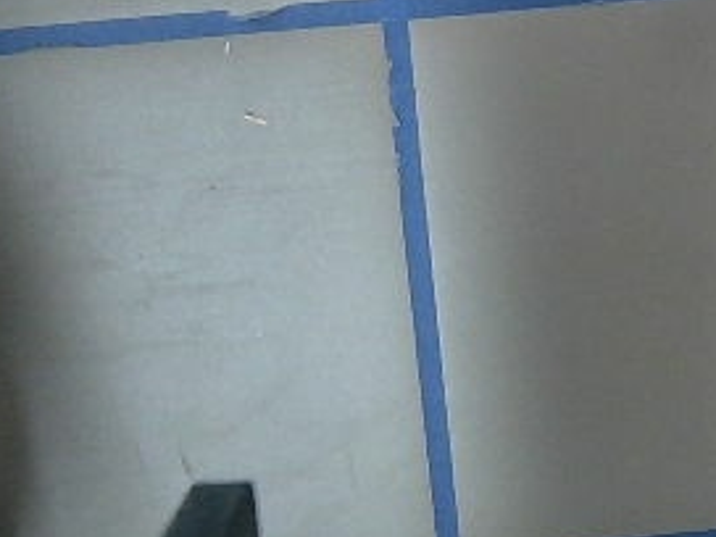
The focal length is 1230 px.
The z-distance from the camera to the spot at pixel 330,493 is 0.522m.
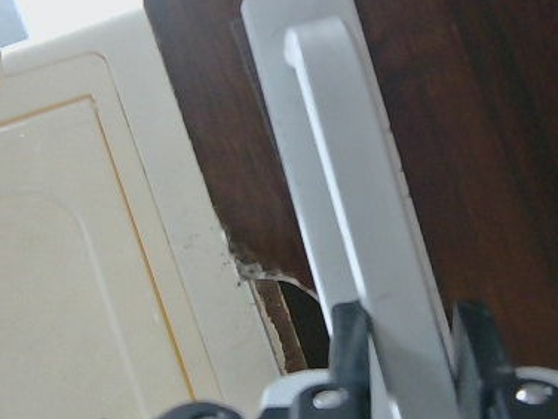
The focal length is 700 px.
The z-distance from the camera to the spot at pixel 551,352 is 0.310m.
